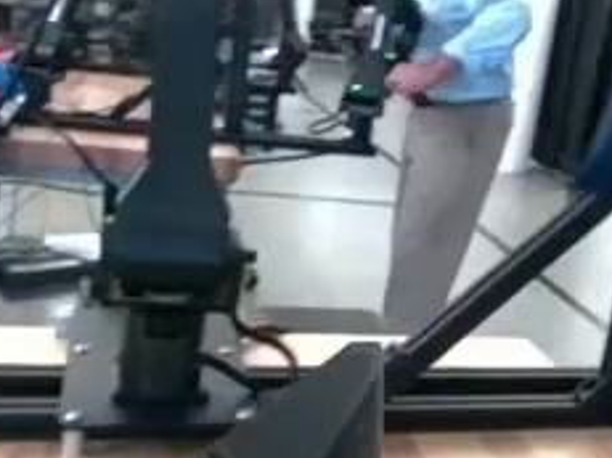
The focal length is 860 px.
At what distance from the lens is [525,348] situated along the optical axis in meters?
0.821

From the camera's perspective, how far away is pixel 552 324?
127.21 inches

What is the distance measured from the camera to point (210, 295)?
58.8cm

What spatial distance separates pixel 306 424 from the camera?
0.081m

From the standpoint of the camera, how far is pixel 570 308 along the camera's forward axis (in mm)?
3442

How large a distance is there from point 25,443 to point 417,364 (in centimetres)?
26.8

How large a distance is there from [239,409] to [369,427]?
520 mm

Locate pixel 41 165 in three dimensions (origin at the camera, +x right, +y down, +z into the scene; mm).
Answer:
(-458, -111, 1603)

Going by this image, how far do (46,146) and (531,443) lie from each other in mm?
1176

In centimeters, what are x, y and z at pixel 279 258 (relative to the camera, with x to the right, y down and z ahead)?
(-9.1, 12.0, 353.7)

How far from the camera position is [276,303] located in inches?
121.44

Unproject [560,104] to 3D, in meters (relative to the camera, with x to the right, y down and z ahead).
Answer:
(1.461, -0.713, 4.776)

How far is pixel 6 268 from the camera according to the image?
8.838 feet

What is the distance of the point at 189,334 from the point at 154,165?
4.72 inches

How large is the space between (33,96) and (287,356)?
1193 millimetres

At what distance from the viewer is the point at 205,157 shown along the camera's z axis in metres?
0.559

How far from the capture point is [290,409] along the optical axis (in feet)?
0.279
